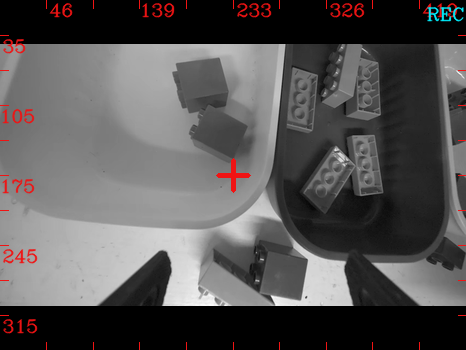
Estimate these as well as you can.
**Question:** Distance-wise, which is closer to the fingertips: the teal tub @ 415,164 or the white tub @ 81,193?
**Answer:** the white tub

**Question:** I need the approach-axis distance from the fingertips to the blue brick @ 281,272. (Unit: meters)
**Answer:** about 0.036 metres

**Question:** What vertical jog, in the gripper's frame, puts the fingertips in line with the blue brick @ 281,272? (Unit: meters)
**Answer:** down by 0.067 metres

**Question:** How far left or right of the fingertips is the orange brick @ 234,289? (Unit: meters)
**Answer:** left by 0.017 metres

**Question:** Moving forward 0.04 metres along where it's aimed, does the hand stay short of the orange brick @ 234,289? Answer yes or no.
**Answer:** no

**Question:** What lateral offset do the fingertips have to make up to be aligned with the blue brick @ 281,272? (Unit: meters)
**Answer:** right by 0.023 metres

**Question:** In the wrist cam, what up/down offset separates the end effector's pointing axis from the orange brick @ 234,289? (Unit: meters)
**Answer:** down by 0.068 metres

